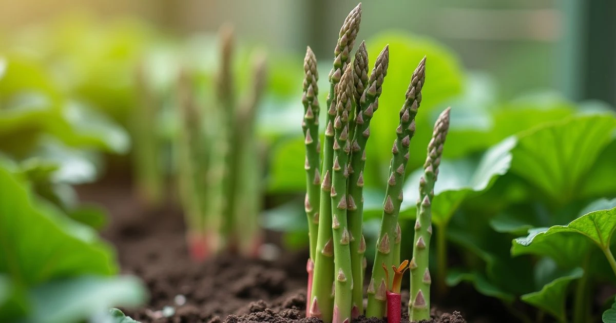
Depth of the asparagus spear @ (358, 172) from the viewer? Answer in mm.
The asparagus spear @ (358, 172) sits about 640 mm away.
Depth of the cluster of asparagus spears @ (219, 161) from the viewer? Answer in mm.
The cluster of asparagus spears @ (219, 161) sits about 956 mm away.
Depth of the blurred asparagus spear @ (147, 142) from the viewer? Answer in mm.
The blurred asparagus spear @ (147, 142) sits about 1227 mm away.
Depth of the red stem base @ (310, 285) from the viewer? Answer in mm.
The red stem base @ (310, 285) sits about 673 mm away.
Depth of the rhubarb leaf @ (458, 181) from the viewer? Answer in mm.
The rhubarb leaf @ (458, 181) sits about 817 mm away.
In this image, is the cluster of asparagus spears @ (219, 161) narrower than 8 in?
yes
